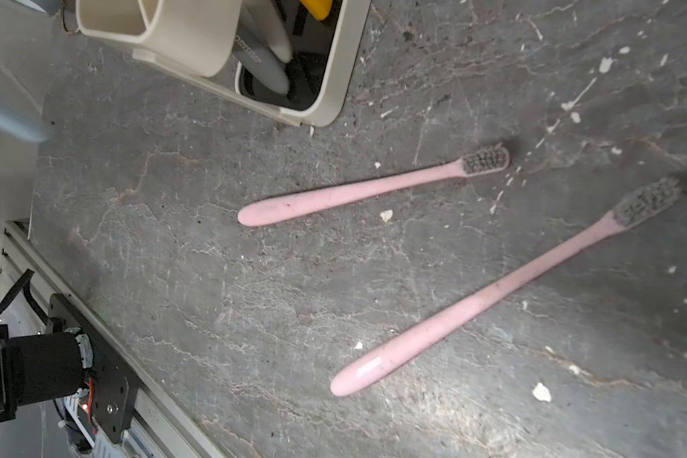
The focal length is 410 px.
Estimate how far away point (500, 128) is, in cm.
19.0
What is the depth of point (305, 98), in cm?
23.7
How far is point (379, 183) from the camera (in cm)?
22.3
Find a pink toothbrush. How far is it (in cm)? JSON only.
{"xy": [657, 196], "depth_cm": 15.1}
